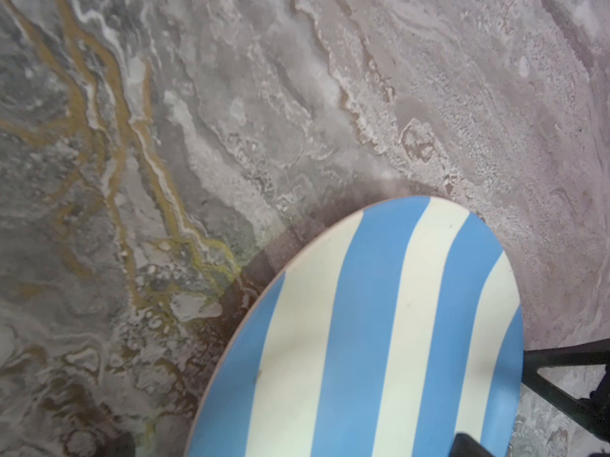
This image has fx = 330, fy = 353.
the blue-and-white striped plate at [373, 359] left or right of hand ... right
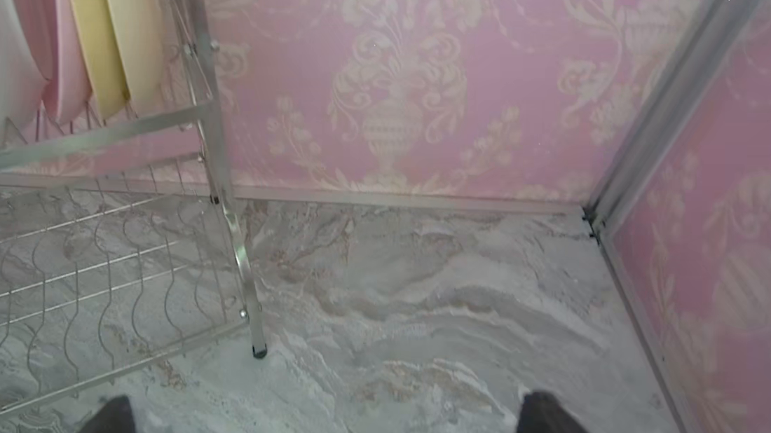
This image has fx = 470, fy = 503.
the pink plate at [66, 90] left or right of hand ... left
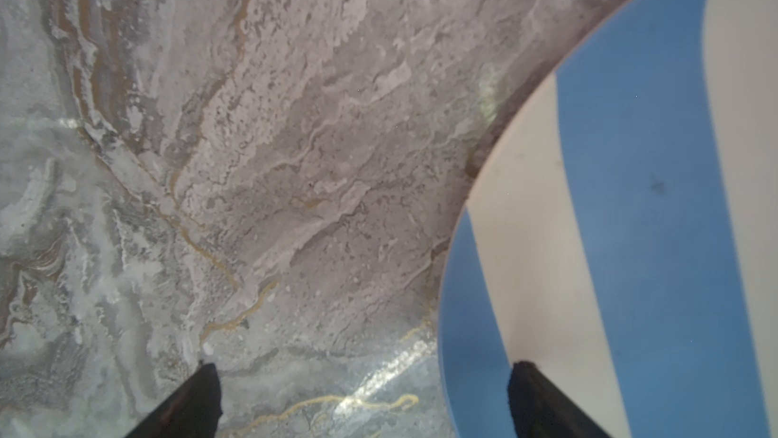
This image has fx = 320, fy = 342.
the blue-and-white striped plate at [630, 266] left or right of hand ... right
